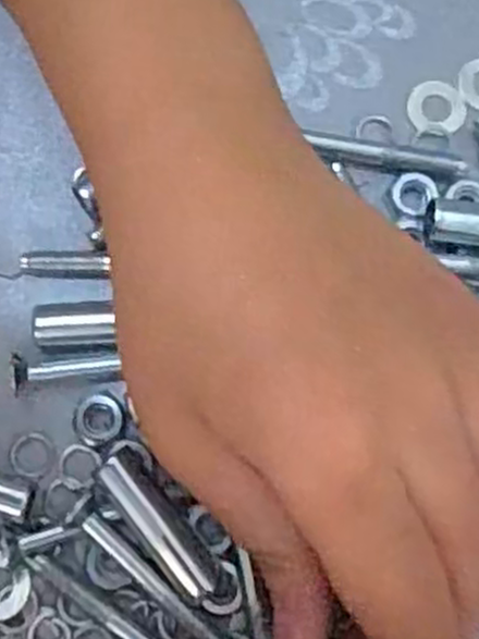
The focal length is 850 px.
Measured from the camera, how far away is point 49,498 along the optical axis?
22.4 centimetres

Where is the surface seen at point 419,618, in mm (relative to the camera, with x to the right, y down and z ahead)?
(32, 54, 170)

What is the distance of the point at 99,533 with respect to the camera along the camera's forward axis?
0.212 metres

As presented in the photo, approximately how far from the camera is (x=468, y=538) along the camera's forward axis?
18.1 cm

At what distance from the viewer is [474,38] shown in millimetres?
251

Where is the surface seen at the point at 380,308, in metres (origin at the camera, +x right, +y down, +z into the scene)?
(0.028, -0.003, 0.177)

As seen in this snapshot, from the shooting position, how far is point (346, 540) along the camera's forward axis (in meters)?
0.164

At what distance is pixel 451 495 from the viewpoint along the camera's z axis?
0.577 ft

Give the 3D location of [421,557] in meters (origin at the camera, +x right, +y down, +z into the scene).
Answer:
(0.033, 0.043, 0.170)

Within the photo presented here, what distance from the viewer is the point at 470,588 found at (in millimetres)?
181

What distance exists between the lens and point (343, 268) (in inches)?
7.11

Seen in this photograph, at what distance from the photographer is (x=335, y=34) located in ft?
0.815
